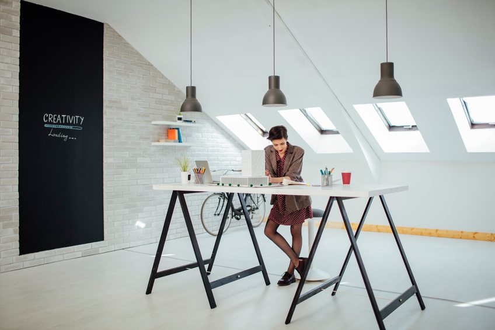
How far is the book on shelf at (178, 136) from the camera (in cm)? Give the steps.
Opposite edges: (177, 127), (180, 142)
True size ≈ 22.3 cm
Size in pixels = sqrt((180 - 177)^2 + (142 - 127)^2) = 15 px
Focal length ≈ 430 px
Distance = focal length * true size / size in pixels = 430 * 22.3 / 15 = 639.3 cm
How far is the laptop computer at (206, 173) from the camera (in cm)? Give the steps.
Opposite edges: (200, 160), (208, 183)
True size ≈ 21.0 cm
Size in pixels = sqrt((208 - 200)^2 + (183 - 160)^2) = 24 px
Distance = focal length * true size / size in pixels = 430 * 21.0 / 24 = 376.2 cm
